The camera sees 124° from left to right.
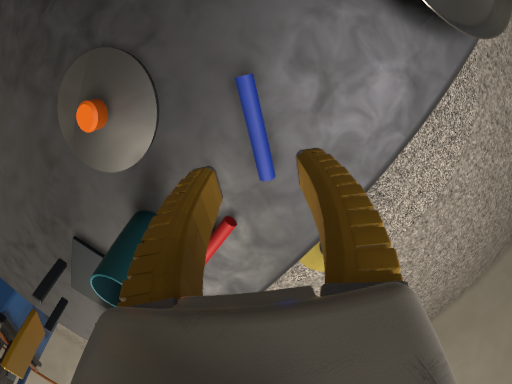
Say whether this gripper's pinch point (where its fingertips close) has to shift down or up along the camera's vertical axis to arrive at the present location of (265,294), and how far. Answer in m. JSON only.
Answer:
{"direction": "down", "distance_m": 0.036}

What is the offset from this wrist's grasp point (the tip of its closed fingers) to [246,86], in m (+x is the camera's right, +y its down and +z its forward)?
(-0.012, -0.104, 0.071)

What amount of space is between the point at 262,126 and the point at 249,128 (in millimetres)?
15

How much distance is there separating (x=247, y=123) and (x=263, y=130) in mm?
20

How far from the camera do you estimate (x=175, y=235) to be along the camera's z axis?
0.322ft

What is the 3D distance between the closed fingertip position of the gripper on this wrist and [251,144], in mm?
119

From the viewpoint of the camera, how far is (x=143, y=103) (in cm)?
25.8

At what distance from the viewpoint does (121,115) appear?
0.26m

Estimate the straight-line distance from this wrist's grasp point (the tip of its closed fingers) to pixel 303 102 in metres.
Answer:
0.15

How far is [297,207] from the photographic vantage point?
33.7cm

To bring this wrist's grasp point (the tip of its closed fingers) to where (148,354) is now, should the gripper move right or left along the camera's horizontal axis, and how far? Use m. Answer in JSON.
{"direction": "left", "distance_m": 0.024}

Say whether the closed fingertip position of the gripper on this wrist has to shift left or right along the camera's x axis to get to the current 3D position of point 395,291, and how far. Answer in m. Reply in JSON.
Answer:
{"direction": "right", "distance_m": 0.029}

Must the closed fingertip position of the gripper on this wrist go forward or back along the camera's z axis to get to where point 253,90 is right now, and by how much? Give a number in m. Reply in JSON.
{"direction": "forward", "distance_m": 0.075}

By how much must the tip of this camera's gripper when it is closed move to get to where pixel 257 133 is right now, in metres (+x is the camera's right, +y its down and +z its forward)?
(0.000, -0.057, 0.097)

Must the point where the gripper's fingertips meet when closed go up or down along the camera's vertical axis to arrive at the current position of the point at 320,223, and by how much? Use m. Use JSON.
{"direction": "down", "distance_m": 0.025}

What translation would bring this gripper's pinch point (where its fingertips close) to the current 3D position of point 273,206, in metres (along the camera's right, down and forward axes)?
(0.024, 0.031, 0.169)

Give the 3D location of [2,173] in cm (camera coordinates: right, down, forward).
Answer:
(-57.5, -4.2, 31.2)

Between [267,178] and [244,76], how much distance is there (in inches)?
4.93

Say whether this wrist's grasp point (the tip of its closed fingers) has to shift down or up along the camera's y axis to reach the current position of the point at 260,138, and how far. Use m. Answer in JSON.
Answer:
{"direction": "up", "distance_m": 0.052}

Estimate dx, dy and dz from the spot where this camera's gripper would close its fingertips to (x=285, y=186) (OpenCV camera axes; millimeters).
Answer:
(39, 3, 153)
